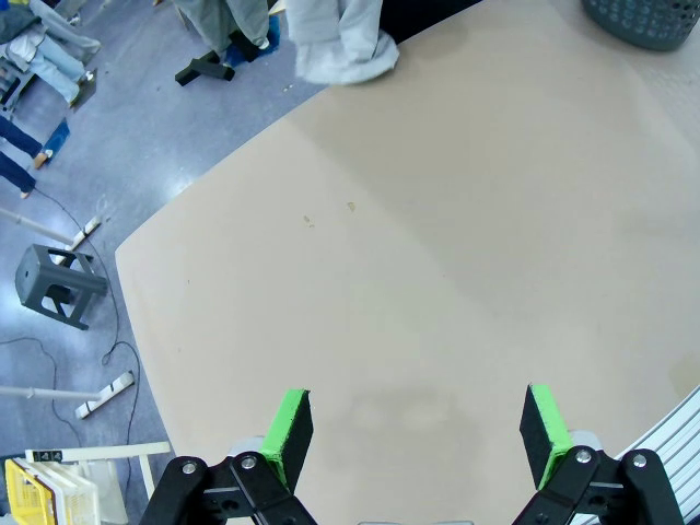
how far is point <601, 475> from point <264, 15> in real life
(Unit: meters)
About 2.160 m.
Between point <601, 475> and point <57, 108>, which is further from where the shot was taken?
Point <57, 108>.
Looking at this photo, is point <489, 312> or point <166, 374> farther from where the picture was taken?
Point <166, 374>.
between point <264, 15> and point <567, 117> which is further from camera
Point <264, 15>.
